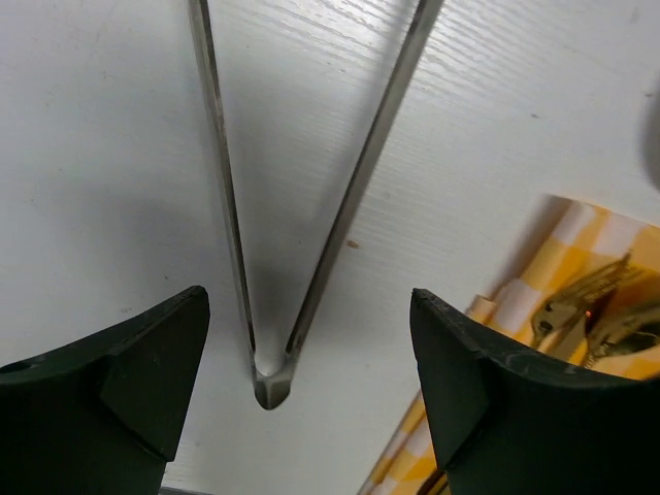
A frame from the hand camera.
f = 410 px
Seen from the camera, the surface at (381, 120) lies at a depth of 6.9 inches.
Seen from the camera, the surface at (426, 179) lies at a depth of 7.4 inches.
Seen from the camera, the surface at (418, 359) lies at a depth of 5.4 inches.
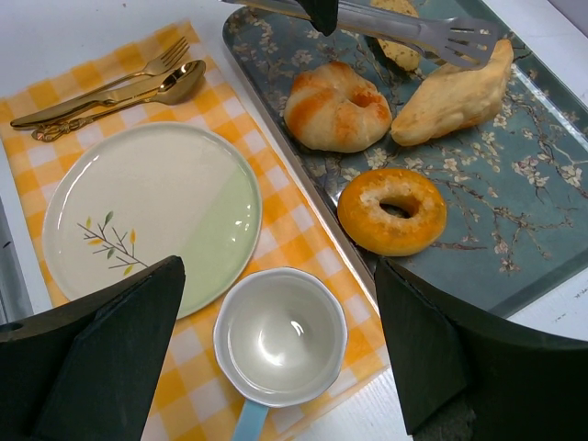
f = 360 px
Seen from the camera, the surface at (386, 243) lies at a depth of 12.4 inches.
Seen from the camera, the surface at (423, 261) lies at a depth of 13.5 inches.
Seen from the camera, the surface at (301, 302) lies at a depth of 10.9 inches.
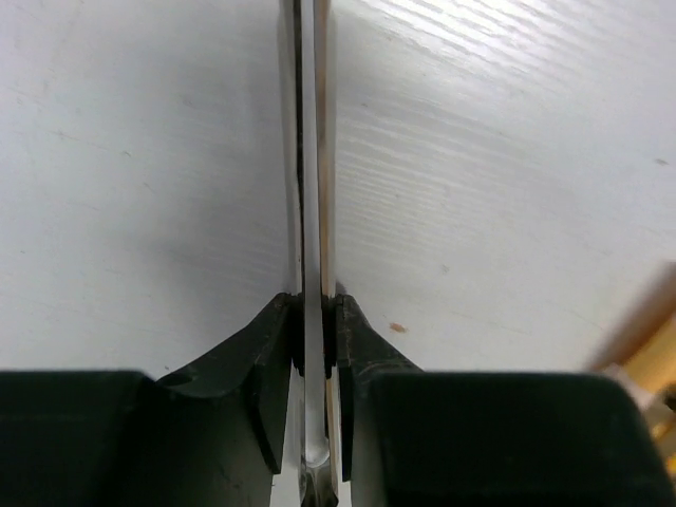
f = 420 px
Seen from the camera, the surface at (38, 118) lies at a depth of 4.6 inches.
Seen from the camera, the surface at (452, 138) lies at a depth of 4.9 inches.
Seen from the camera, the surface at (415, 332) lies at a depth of 6.3 inches.
